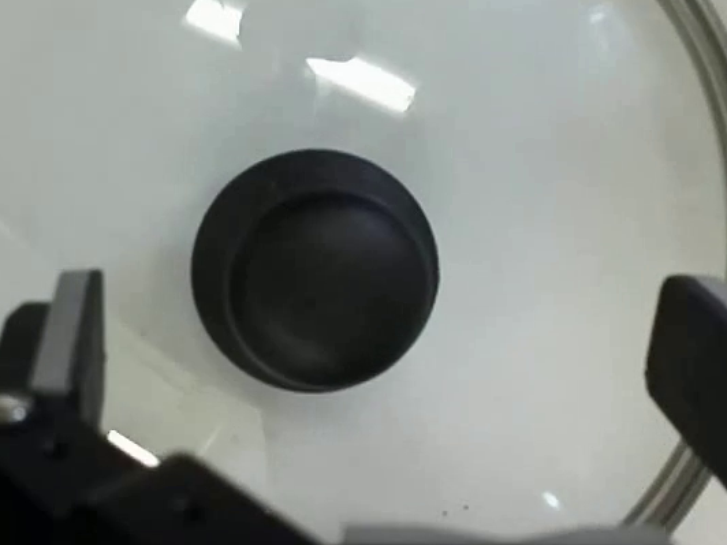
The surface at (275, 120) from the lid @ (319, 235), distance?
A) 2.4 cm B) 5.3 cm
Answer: B
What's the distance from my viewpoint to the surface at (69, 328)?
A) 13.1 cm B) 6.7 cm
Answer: A
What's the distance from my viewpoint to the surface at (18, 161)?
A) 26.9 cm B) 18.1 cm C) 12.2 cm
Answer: A
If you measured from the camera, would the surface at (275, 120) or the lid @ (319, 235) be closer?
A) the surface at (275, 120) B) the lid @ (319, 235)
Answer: B
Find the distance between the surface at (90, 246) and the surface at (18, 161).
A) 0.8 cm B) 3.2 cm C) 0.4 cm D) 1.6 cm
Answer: B
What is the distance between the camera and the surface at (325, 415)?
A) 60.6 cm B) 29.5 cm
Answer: B
